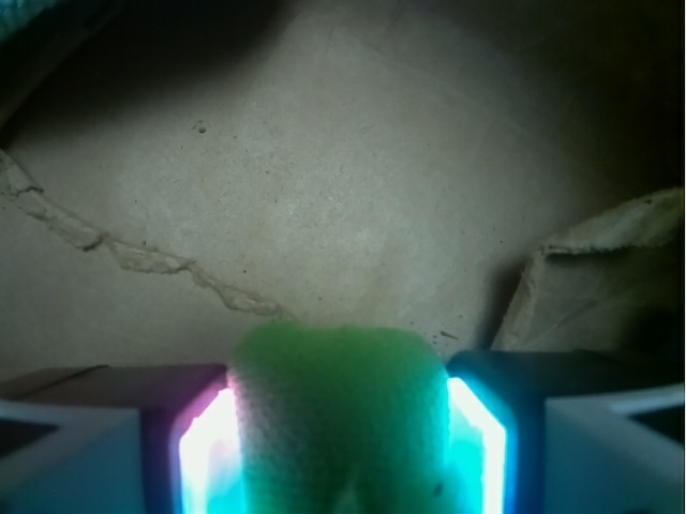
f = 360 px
Find the distance between the surface at (121, 77) and the camera. Give it in centimeters. Answer: 7.2
Quick one: depth of the surface at (670, 319) in centimeters? Answer: 8.0
Say how far the surface at (252, 216) is from the surface at (121, 77). Give it in centimeters. Answer: 4.1
